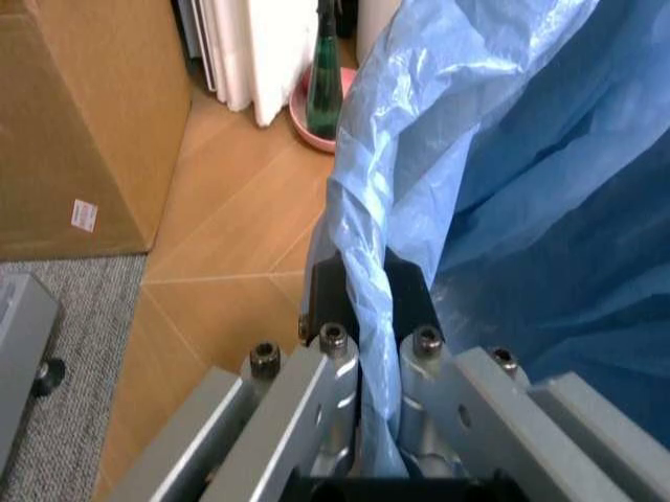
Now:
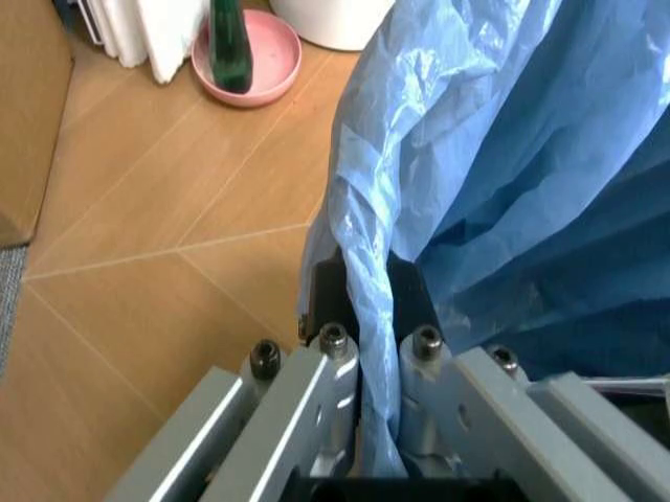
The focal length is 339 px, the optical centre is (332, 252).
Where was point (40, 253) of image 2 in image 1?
[156, 262]
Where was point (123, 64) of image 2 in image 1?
[230, 108]
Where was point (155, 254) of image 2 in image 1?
[250, 276]
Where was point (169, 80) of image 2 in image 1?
[268, 124]
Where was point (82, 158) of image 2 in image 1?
[193, 185]
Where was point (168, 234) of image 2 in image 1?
[261, 260]
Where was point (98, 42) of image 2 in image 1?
[212, 89]
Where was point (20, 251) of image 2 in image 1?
[140, 259]
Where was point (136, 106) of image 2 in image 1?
[239, 144]
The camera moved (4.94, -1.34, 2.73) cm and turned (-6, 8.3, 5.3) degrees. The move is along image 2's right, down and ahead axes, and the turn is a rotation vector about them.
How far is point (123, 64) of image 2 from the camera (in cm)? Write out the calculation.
Same point in image 1: (230, 108)
Lens distortion: small, but non-square pixels can throw off triangulation
Estimated depth ~ 63.0 cm
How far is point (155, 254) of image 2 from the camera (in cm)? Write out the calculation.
Same point in image 1: (250, 276)
Lens distortion: small
Corrected for the turn = (250, 276) rotated by (6, -8.3, -5.3) degrees = (197, 251)
Shift in x = 197 - 155 = 42 px
Pixels from centre = 197 - 332 = -135 px
Depth = (focal length * move right - pixels from centre * move ahead) / shift = (339 * 4.94 - (-135) * 2.73) / 42 = (1674.66 - (-368.55)) / 42 = 2043.21 / 42 = 48.6 cm
